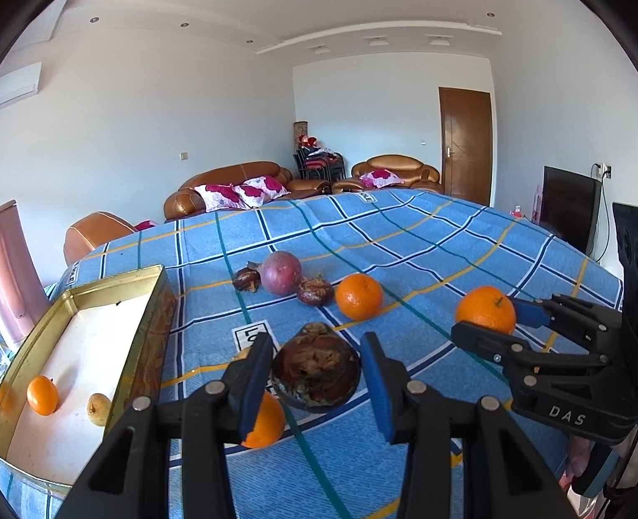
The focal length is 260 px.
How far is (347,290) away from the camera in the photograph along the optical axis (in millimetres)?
235

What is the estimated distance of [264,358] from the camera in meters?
0.098

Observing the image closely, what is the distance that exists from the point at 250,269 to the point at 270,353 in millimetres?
200

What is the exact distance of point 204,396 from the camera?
0.067m

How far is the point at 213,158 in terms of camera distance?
9.326 feet

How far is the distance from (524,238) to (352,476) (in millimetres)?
417

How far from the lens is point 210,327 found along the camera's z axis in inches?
9.47

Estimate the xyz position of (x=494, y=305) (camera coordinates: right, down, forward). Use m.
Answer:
(0.111, 0.027, 0.131)

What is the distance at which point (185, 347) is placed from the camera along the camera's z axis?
214 mm

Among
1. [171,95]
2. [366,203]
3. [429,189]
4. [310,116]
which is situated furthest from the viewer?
[310,116]

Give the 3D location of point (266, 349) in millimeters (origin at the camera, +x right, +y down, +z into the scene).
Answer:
(-23, 39, 104)

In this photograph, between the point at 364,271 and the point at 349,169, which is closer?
the point at 364,271

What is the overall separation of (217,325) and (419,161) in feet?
12.904

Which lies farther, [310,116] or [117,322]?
[310,116]

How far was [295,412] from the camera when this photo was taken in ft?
0.498

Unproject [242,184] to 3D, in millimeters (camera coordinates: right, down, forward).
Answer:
(-861, -855, 2715)

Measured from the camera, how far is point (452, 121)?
10.757ft

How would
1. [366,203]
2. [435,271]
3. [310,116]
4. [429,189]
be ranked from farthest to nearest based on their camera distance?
[310,116]
[429,189]
[366,203]
[435,271]

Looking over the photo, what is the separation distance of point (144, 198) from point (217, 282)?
252.8cm

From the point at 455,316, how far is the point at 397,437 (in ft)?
0.382

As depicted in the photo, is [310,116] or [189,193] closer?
[189,193]

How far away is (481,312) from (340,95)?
4.665 m

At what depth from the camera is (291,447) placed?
4.96 inches
